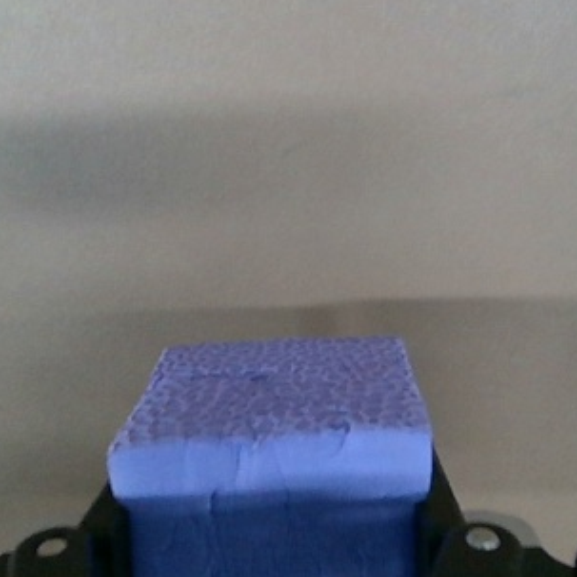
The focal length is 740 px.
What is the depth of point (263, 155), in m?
0.222
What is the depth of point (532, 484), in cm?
23.4
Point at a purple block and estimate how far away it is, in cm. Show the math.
Location: (271, 463)
Opposite edges: (115, 496), (423, 496)
Apparent size = 423 - 115 = 308 px
Actual size ≈ 5.4 cm
Depth = focal length * actual size / apparent size = 740 * 5.4 / 308 = 13.0 cm
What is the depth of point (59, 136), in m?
0.228
